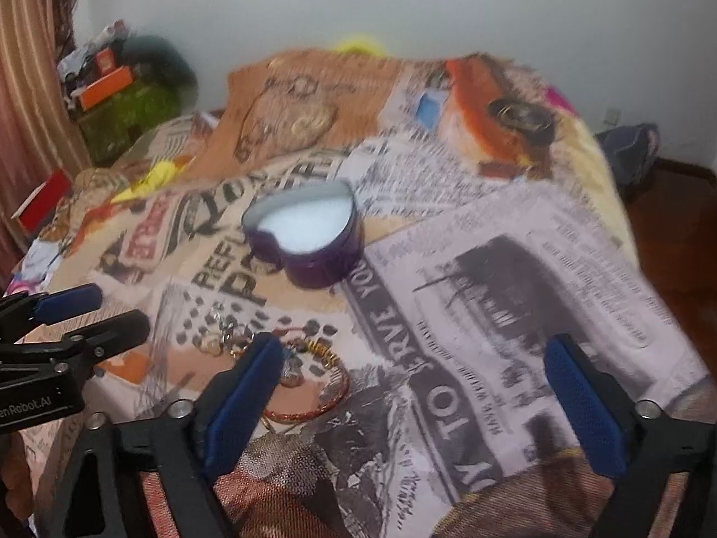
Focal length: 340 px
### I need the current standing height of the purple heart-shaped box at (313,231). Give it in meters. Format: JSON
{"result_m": 0.032}

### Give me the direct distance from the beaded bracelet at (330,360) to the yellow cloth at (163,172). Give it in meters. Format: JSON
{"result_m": 0.654}

